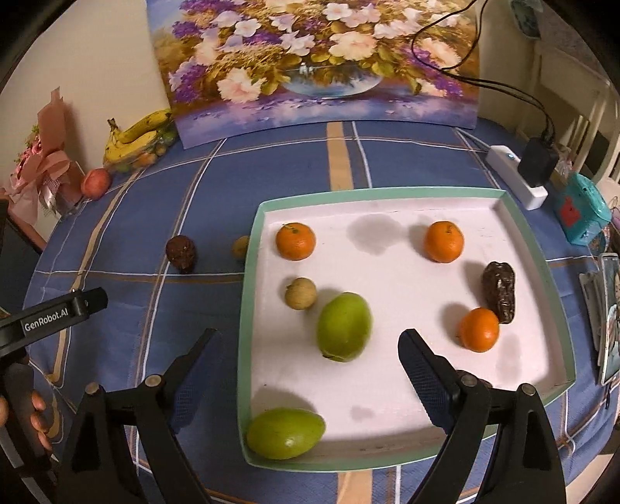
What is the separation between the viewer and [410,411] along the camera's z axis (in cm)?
14.1

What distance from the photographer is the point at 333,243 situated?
0.740ft

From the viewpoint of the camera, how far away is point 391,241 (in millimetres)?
219

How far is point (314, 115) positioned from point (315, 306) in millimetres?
334

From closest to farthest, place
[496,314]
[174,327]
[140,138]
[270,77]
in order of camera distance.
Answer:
[496,314] < [174,327] < [270,77] < [140,138]

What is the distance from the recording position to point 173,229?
0.895 ft

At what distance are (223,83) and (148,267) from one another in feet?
1.081

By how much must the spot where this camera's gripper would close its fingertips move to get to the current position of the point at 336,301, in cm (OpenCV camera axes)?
(1.8, -1.2, 3.3)

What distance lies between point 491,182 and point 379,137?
0.184m

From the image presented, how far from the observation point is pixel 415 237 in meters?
0.218

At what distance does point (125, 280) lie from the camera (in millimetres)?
244

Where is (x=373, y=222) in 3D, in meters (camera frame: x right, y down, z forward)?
(0.066, -0.044, 0.233)

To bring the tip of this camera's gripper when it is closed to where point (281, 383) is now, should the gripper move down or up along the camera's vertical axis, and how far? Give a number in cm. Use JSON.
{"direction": "down", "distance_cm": 5.4}

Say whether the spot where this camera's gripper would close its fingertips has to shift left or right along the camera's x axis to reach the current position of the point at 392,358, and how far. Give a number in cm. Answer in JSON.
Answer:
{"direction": "right", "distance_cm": 6.3}

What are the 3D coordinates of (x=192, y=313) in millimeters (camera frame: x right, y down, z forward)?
(-113, 46, 210)

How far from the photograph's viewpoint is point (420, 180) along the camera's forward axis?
0.255m

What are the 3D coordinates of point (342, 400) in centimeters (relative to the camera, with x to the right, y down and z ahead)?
(2.5, 9.9, 15.5)

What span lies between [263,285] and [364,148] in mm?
234

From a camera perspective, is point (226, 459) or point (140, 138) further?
point (140, 138)

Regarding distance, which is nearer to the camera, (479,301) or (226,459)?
(226,459)

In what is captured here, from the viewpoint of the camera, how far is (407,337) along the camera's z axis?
9.4 centimetres

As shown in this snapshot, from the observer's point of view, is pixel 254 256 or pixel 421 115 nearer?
pixel 254 256

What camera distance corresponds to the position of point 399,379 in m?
0.156

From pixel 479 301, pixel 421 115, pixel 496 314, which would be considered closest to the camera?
pixel 496 314

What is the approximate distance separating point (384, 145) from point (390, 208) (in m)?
0.134

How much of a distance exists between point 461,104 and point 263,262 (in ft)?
1.447

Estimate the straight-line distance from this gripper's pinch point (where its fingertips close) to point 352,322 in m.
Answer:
0.035
